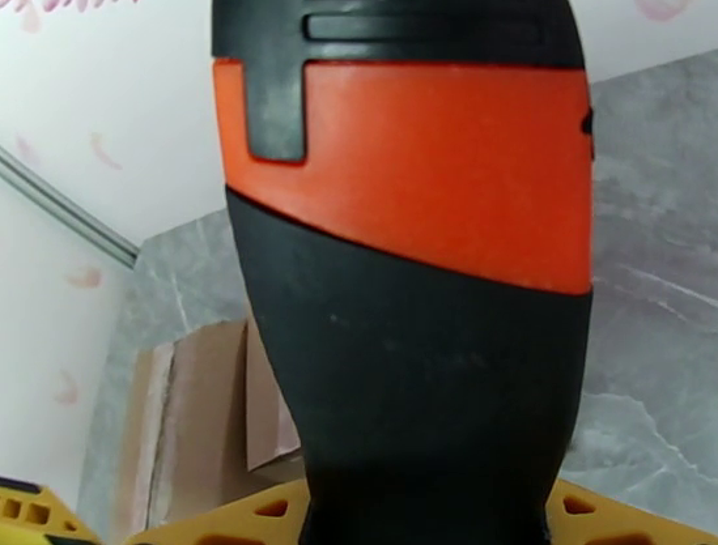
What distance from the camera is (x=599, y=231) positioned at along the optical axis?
0.414m

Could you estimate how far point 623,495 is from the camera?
31.1 cm

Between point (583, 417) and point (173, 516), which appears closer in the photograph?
point (173, 516)

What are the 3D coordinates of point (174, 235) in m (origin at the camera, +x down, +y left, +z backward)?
(-0.053, 0.290, -0.831)

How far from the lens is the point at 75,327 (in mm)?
824

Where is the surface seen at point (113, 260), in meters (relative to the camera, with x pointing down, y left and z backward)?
(-0.013, 0.437, -0.906)

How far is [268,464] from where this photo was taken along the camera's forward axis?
0.945 ft

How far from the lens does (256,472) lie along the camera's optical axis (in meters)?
0.298

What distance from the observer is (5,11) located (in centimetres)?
49.1

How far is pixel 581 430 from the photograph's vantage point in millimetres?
352

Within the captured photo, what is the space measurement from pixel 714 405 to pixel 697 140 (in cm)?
22.6

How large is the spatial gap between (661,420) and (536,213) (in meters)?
0.341

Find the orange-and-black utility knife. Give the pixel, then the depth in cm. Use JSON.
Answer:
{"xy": [406, 221], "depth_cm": 5.0}

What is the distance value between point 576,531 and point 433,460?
2.7 centimetres

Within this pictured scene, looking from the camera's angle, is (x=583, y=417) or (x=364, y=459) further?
(x=583, y=417)

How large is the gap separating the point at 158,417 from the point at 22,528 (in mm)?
211

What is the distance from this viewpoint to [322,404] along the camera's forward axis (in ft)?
0.200

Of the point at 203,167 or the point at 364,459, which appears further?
the point at 203,167
